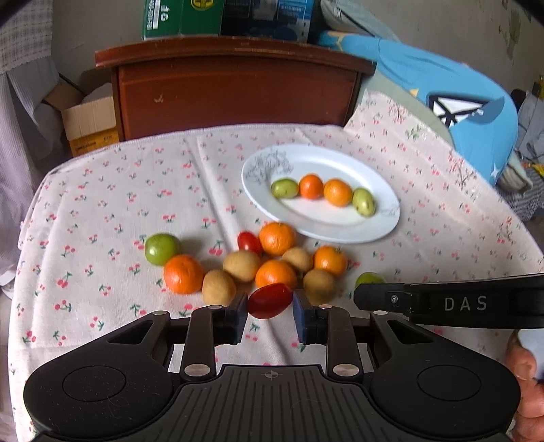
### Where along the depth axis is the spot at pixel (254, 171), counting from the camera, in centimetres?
31.0 centimetres

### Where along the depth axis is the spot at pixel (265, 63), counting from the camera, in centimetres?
34.7 centimetres

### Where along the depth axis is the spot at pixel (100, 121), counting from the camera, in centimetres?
39.4 centimetres

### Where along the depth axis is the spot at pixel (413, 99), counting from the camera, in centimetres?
34.9 centimetres

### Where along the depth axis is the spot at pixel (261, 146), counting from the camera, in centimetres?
38.7 centimetres

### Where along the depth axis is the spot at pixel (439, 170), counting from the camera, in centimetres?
34.0 centimetres

